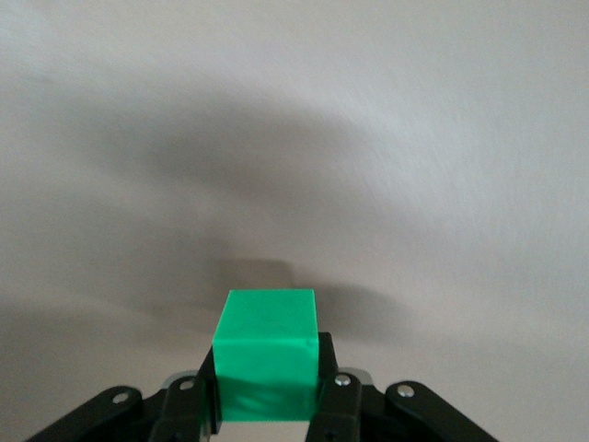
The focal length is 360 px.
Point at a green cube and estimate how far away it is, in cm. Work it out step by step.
Position in the image: (267, 335)
Opposite edges: (265, 290), (265, 420)
Span in pixels = 420 - 290 = 130 px
Actual span ≈ 4.8 cm
Distance from the camera = focal length * actual span / span in pixels = 360 * 4.8 / 130 = 13.3 cm
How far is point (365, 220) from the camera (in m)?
0.172
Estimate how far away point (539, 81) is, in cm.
15.4
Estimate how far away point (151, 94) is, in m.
0.163
